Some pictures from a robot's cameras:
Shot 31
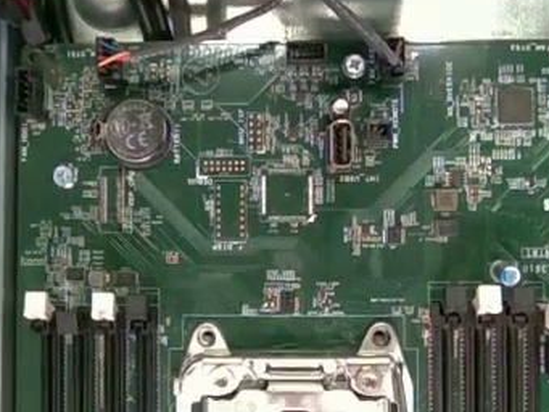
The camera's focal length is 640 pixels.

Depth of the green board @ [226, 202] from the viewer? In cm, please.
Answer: 20.7
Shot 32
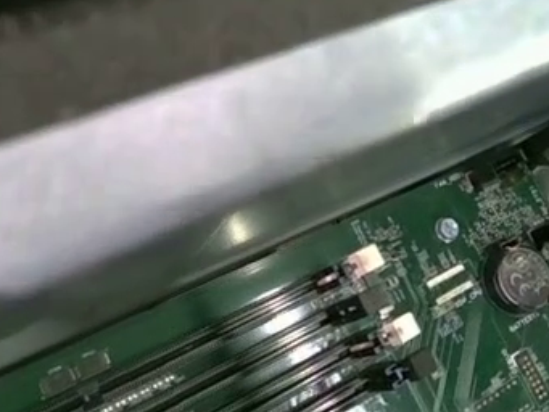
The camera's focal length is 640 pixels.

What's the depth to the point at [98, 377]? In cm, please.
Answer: 15.6
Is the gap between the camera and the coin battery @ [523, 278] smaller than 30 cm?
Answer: yes
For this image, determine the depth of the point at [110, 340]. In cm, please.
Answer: 15.9
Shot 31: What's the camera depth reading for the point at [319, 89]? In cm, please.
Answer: 20.8
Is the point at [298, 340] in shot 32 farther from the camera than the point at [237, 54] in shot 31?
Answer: no
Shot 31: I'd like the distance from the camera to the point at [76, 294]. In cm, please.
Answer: 20.7
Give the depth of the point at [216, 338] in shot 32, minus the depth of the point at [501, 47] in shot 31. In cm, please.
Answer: -4.0
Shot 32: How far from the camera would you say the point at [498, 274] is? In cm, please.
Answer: 19.5
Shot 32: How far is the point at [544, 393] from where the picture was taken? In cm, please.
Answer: 19.4
